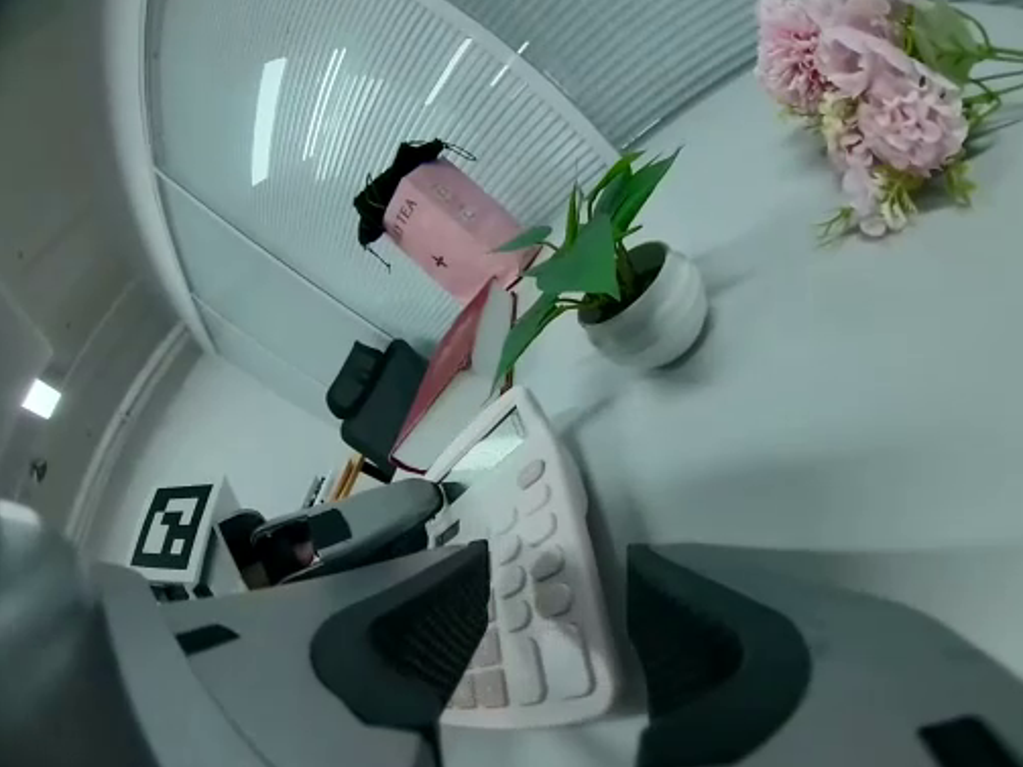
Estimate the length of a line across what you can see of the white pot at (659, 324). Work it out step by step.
Real span ≈ 5.4 cm
Edges: (616, 360), (688, 262)
Span in pixels = √((688 - 616)² + (360 - 262)²) = 122 px
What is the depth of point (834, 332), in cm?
9.3
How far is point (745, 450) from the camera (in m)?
0.102
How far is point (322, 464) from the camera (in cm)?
256.1
